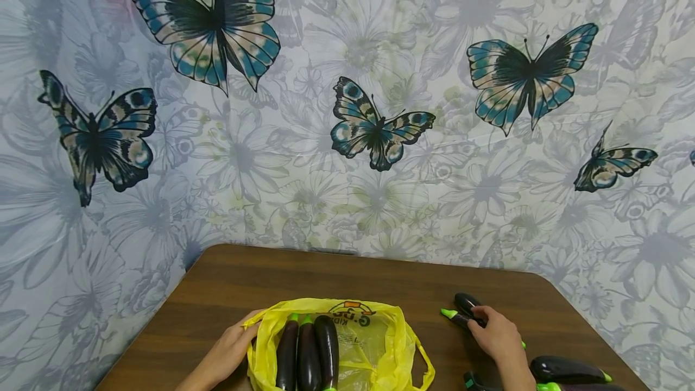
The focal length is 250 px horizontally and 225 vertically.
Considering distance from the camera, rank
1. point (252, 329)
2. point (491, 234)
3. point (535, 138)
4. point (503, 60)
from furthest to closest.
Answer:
point (491, 234) > point (535, 138) > point (503, 60) > point (252, 329)

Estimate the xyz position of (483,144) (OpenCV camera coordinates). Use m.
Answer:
(0.299, -0.126, 0.557)

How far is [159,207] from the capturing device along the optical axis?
0.473 meters

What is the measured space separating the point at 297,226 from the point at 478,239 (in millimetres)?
511

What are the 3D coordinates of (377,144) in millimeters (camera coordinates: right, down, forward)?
(66, -129, 570)

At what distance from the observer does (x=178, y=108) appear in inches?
19.81

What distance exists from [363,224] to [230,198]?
0.359 meters

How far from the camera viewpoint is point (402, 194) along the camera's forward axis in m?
0.652

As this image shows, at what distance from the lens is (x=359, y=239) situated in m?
0.731

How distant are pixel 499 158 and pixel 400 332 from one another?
0.469m

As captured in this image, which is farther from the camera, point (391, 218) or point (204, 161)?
point (391, 218)

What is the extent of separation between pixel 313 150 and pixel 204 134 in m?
0.245

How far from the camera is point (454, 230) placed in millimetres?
678

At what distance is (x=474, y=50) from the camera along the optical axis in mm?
479

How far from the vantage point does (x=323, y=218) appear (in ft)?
2.309

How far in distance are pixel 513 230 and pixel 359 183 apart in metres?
0.462

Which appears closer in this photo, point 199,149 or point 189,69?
point 189,69

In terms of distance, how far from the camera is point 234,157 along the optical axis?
59.1cm

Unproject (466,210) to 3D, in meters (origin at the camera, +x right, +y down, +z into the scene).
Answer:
(0.301, 0.043, 0.644)

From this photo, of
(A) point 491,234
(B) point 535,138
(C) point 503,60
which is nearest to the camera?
(C) point 503,60

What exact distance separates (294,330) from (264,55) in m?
0.587

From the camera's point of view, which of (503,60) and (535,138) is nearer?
(503,60)

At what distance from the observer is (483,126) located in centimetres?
53.9
